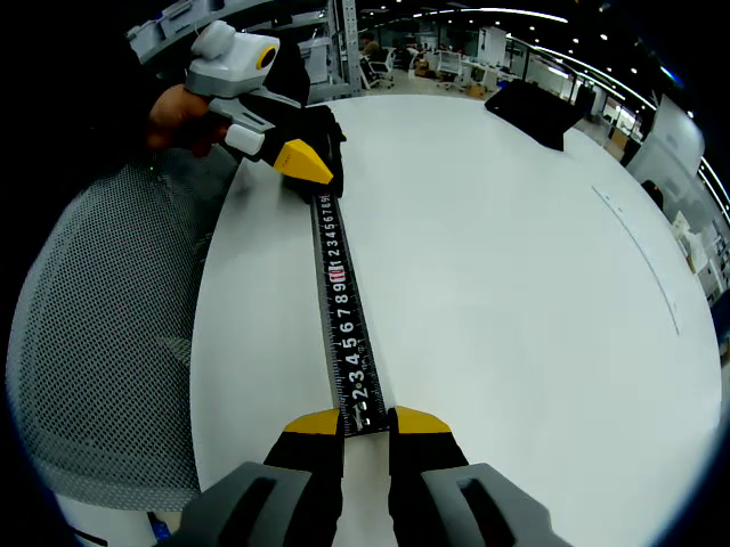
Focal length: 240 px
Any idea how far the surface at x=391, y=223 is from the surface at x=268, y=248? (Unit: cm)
10.3 cm
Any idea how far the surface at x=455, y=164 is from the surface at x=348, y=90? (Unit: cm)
99.5 cm
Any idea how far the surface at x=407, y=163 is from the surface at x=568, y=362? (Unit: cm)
24.5 cm
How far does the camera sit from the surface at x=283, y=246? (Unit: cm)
18.6 cm
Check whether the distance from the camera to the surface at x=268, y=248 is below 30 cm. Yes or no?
yes
